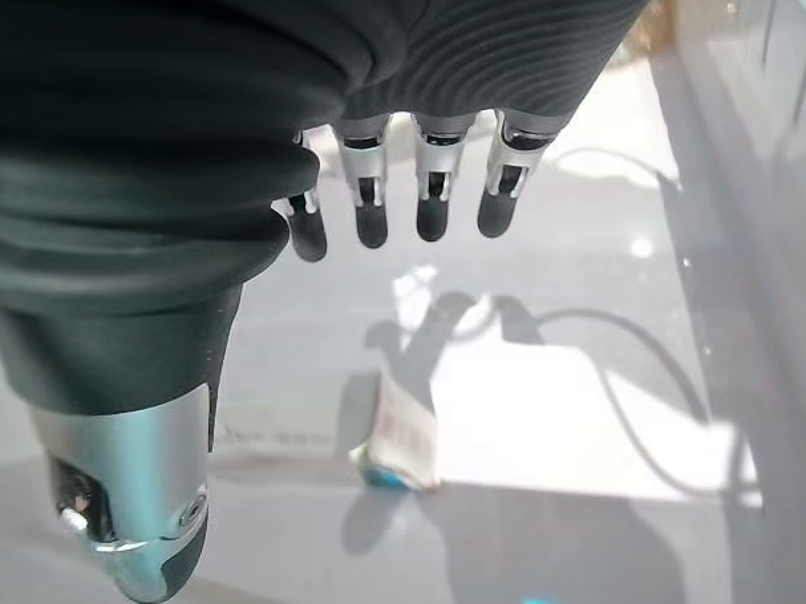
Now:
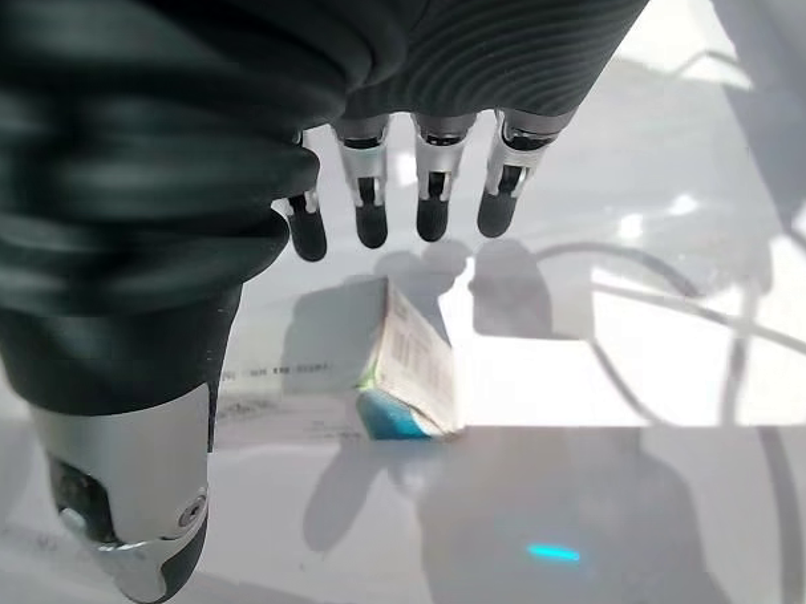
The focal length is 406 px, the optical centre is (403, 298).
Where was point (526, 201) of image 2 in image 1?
[532, 267]
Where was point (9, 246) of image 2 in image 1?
on the gripper
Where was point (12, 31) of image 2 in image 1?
on the gripper
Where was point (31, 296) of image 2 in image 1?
on the gripper
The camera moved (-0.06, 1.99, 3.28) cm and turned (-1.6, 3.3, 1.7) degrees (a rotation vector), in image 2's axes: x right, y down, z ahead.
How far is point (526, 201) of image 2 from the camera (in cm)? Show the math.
Match in image 1: (532, 267)
Lens distortion: small
Without the rotation = (532, 267) rotated by (1.6, -3.3, -1.7) degrees = (506, 253)
Parallax in y = 253 − 201 = 52 px
Pixels from centre = 253 − 298 = -45 px
Depth = (focal length × move down − pixels from centre × move ahead) ÷ parallax = (406 × 1.99 − (-45) × 3.28) ÷ 52 = (807.94 − (-147.6)) ÷ 52 = 955.54 ÷ 52 = 18.4 cm
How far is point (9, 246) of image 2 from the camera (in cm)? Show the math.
Match in image 1: it moves with the camera, so can't triangulate
Depth ≈ 4.2 cm
